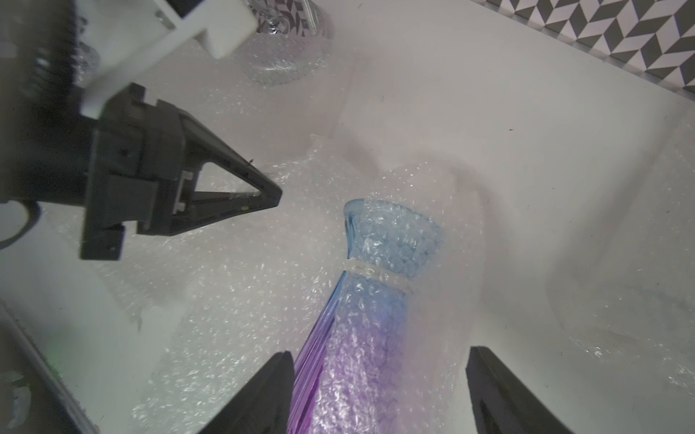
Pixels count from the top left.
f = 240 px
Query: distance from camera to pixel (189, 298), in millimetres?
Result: Around 274 millimetres.
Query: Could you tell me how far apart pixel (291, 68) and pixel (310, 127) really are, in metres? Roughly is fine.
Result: Somewhere around 0.11 metres.
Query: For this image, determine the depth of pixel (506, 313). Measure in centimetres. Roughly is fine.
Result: About 25 centimetres.
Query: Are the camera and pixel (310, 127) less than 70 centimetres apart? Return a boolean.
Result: True
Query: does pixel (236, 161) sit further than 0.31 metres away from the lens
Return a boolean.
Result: False
